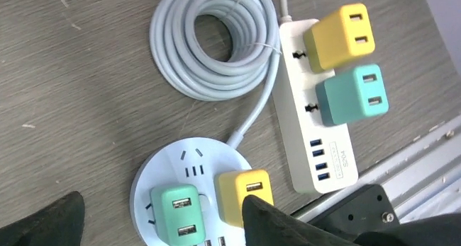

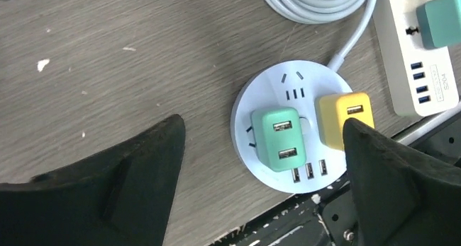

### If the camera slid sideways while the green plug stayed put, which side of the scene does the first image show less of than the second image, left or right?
left

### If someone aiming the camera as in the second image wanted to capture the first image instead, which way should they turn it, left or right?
right

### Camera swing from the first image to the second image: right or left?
left

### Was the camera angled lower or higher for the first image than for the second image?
higher

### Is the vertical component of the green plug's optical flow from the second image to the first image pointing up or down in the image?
down

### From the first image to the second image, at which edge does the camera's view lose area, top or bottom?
top

